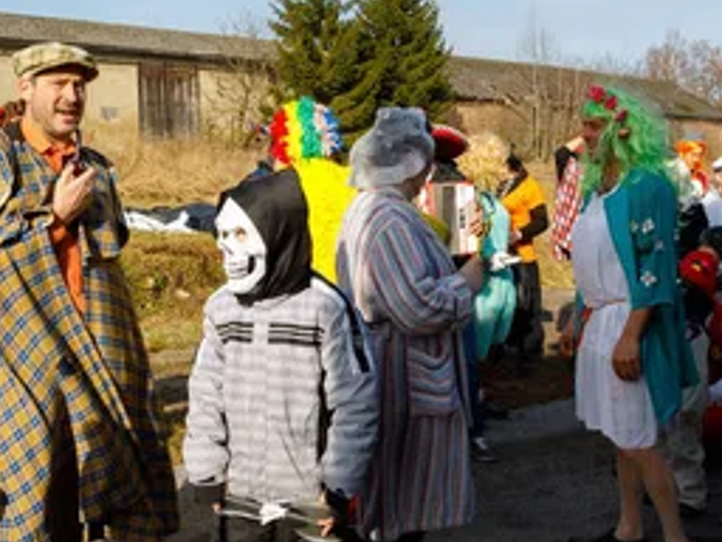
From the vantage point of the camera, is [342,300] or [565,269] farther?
[565,269]

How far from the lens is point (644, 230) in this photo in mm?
4167

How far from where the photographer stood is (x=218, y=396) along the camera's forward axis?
3338 mm

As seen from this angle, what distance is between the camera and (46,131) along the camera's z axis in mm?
3670

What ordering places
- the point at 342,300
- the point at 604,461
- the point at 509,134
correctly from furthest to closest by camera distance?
1. the point at 509,134
2. the point at 604,461
3. the point at 342,300

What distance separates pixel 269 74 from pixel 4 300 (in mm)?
32062

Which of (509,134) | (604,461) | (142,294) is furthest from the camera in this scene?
(509,134)

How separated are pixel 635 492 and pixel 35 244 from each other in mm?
3026

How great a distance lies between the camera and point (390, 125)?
388cm

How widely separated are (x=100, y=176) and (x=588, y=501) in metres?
3.52

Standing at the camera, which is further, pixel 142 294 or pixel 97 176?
pixel 142 294

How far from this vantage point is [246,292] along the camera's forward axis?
10.6ft

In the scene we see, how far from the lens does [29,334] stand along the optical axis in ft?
11.2

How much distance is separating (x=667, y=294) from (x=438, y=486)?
4.37 feet

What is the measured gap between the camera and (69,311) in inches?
139

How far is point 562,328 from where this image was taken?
1181cm

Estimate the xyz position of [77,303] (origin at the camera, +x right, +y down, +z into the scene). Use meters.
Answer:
(-1.00, 0.12, 3.60)

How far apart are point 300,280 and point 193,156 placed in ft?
76.7

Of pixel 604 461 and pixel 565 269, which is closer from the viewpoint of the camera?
pixel 604 461

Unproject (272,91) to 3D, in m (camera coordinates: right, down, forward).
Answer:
(-2.78, -5.73, 32.31)

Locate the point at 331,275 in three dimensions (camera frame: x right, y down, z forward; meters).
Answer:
(-0.14, 0.02, 4.99)

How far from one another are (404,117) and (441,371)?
1014mm

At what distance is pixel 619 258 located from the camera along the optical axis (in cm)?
429
